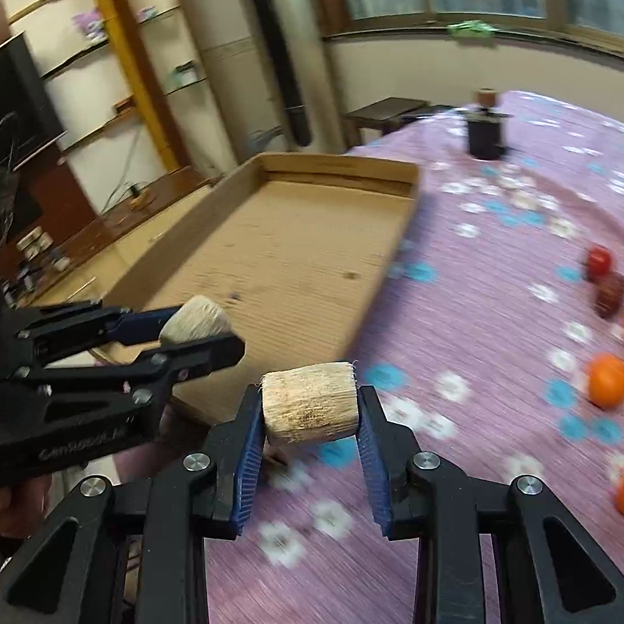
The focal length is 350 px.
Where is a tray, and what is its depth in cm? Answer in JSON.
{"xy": [294, 242], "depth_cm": 32.4}
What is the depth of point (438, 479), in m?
0.069
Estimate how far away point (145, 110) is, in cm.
159.4
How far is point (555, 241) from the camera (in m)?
0.261
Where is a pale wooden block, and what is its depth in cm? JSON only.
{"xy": [310, 404], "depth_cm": 10.6}
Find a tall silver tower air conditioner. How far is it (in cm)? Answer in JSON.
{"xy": [275, 4], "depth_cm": 131.8}
